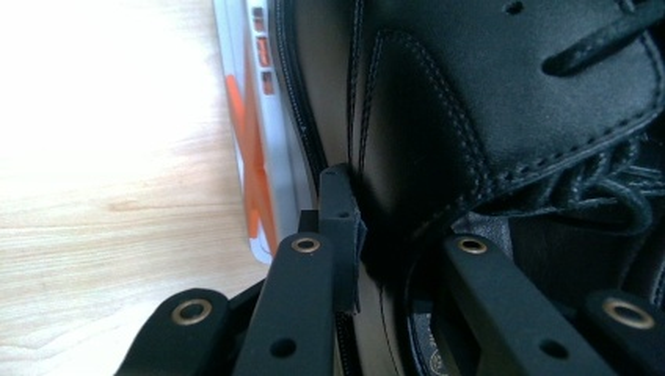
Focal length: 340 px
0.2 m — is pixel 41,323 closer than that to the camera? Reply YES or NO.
NO
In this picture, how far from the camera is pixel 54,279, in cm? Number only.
27.6
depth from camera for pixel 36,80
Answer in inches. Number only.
10.1
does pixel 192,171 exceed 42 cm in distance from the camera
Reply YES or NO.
NO
